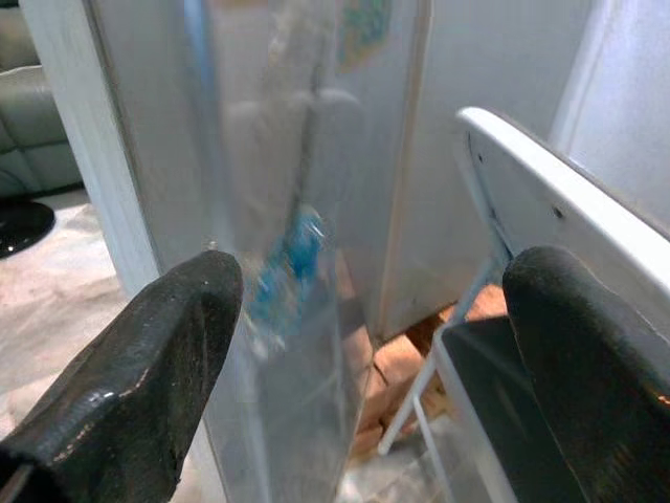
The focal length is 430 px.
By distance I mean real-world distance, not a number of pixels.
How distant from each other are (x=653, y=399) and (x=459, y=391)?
499 mm

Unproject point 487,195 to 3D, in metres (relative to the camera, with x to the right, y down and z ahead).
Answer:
(0.160, -0.052, 0.446)

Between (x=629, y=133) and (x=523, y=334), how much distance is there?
79.5 cm

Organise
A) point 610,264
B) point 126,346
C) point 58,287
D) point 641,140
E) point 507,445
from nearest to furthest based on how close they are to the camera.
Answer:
point 126,346
point 610,264
point 507,445
point 641,140
point 58,287

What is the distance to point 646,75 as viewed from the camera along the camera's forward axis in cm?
67.1

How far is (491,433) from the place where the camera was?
0.468 m

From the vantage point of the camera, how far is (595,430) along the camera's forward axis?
0.069 m

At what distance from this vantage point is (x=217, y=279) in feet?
0.274

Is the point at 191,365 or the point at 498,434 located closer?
the point at 191,365

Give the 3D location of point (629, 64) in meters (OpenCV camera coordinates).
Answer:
(0.474, -0.291, 0.684)

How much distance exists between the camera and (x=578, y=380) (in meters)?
0.073

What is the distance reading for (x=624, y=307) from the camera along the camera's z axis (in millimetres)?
71

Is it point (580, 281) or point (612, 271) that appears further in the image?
point (612, 271)

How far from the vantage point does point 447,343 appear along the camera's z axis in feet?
1.899

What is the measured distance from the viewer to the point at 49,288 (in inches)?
49.01

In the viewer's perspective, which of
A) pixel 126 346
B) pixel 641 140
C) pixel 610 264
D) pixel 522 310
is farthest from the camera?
pixel 641 140

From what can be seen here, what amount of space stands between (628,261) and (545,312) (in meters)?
0.181

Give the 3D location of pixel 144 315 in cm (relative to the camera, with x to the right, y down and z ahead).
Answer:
(-3.0, 1.1, 6.7)

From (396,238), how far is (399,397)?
0.343 m

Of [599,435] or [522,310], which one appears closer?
[599,435]

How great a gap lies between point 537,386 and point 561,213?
229 mm

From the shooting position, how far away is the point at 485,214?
0.494m
